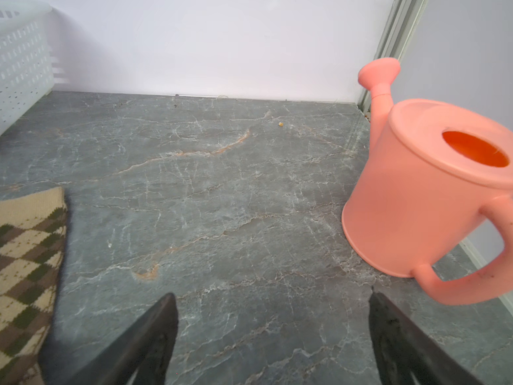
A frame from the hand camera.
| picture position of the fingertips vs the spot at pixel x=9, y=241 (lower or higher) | lower |
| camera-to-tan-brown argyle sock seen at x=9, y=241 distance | 19 cm |
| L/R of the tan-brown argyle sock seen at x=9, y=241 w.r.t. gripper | left |
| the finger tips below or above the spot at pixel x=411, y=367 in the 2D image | above |
